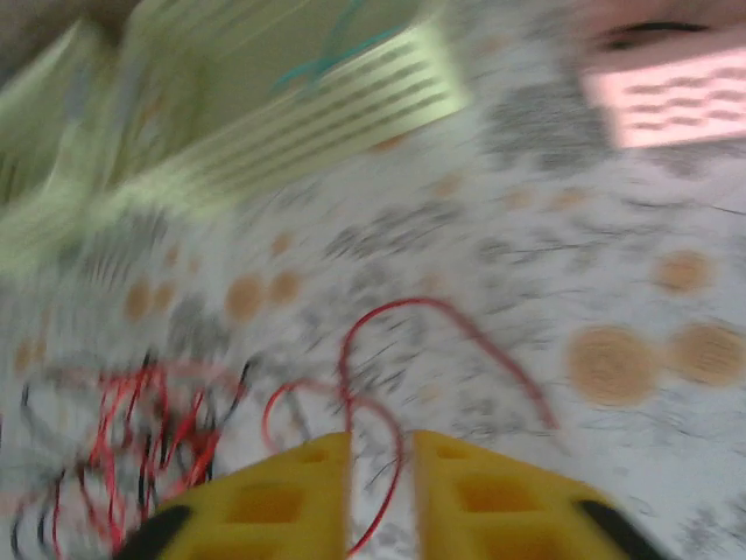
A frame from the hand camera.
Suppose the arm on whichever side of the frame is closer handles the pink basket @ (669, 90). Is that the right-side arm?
yes
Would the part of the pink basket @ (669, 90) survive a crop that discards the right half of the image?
no
